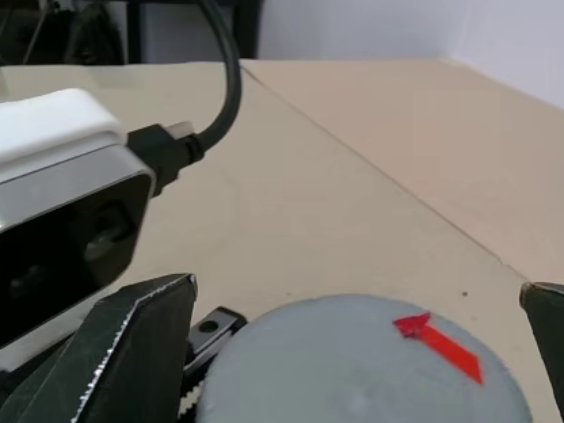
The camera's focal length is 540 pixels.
How much is the distance from pixel (x=130, y=190) to the flat grey lid seen at (x=353, y=419)? Tell me briefly. It's about 77 mm.
How much is the distance from pixel (x=166, y=176) to pixel (x=107, y=218)? Tell me briefly. It's about 35 mm.
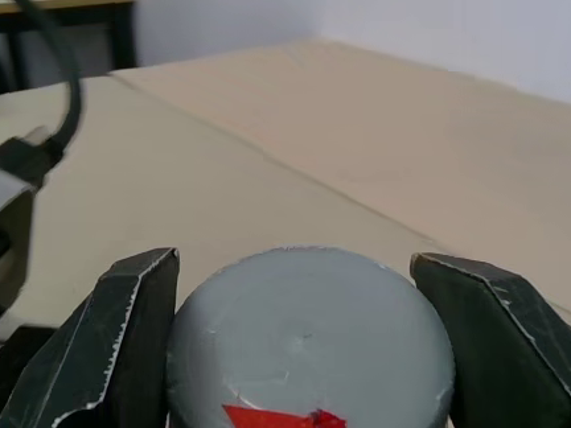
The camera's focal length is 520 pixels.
How much is the distance from pixel (x=13, y=140) to the ribbed grey lid seen at (x=309, y=359)? Tell me briefly. It's about 106 mm.
How much is the distance from pixel (x=320, y=370) to pixel (x=271, y=284)? Tell me briefly. It's about 20 mm.
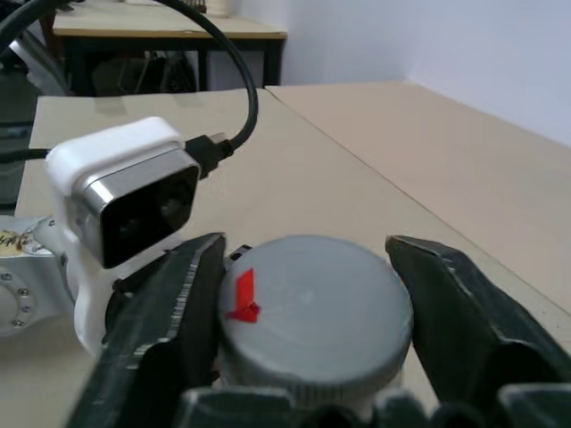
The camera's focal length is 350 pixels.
How much is the distance from pixel (x=359, y=329) to the lid seen at (x=311, y=311)? Tell me briefly. It's about 11 mm.
How much is the distance from pixel (x=264, y=311) to pixel (x=240, y=360)? Tell me briefly. It's about 11 mm.
